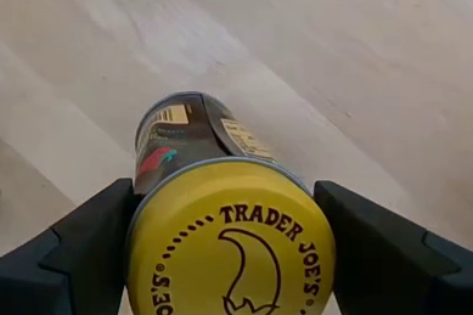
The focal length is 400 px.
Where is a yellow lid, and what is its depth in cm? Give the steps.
Location: (230, 260)
Opposite edges: (130, 251), (334, 251)
Apparent span = 334 - 130 = 204 px
True span ~ 4.3 cm
Distance from the camera = focal length * true span / apparent span = 400 * 4.3 / 204 = 8.4 cm
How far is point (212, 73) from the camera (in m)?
0.237
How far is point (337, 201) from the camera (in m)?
0.090
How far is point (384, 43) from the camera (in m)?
0.230
